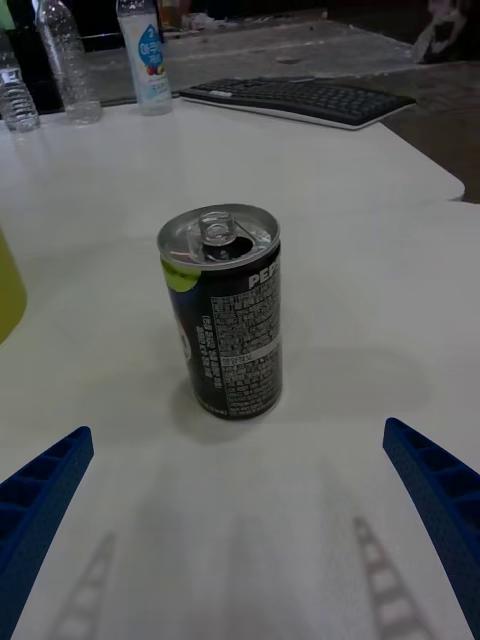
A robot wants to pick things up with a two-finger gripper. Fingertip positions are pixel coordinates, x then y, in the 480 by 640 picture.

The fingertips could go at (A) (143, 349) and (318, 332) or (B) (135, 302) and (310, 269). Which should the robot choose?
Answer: B

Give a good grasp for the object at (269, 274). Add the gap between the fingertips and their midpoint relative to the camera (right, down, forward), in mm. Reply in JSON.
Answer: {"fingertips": [[146, 298], [303, 278]], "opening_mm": 74, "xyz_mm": [-5, -16, 185]}

